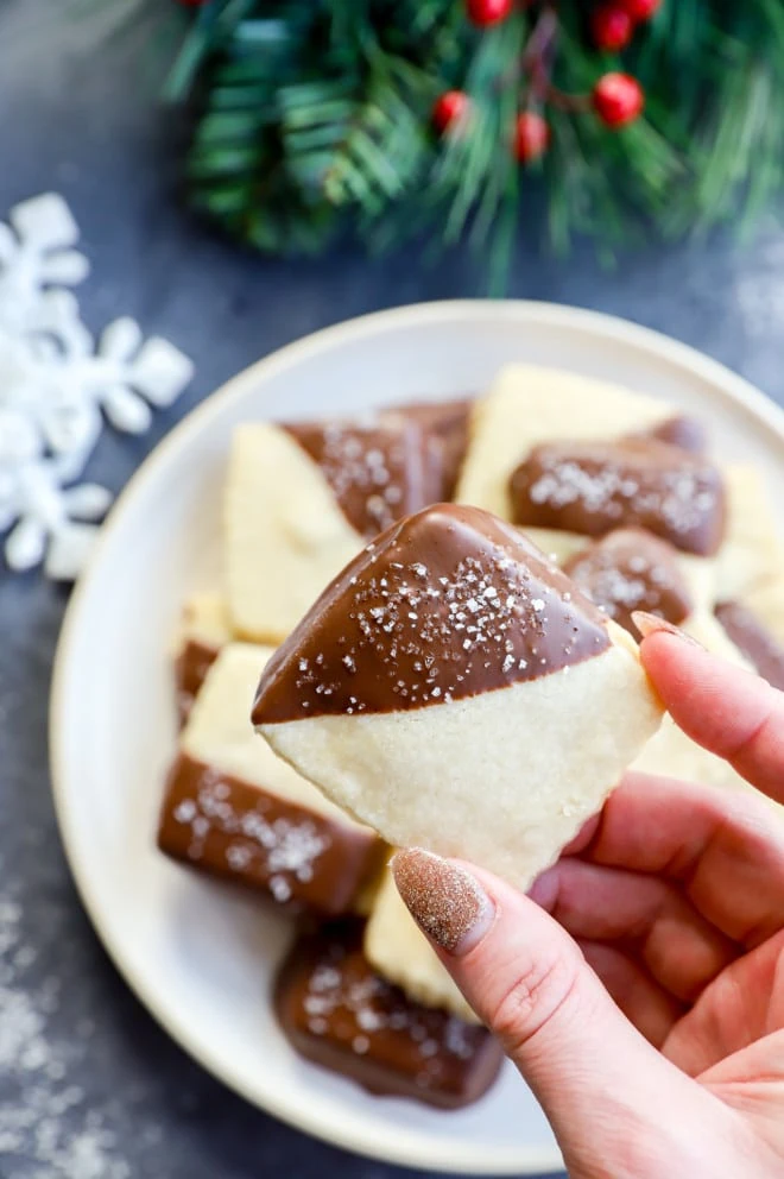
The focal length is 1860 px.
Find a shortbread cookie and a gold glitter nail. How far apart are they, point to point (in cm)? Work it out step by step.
Shortbread cookie: at (460, 694), depth: about 26.9 cm
Gold glitter nail: at (443, 899), depth: about 26.5 cm
Difference in the image plane: about 2.9 cm
Depth difference = 26.9 - 26.5 = 0.4 cm
Distance = sqrt(difference in the image plane^2 + depth difference^2) = sqrt(2.9^2 + 0.4^2) = 2.9 cm
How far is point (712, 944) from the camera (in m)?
0.323
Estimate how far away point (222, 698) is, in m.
0.368
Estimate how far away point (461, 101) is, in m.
0.379
